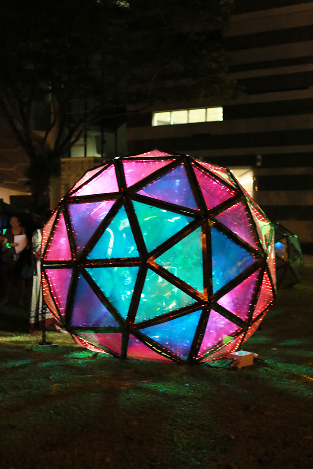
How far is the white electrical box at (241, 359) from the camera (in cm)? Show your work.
Edge pixels: (228, 357), (253, 357)
True size ≈ 27.2 cm
Apparent size = 253 - 228 = 25 px
Focal length ≈ 460 px
Distance = focal length · true size / apparent size = 460 · 27.2 / 25 = 500.5 cm
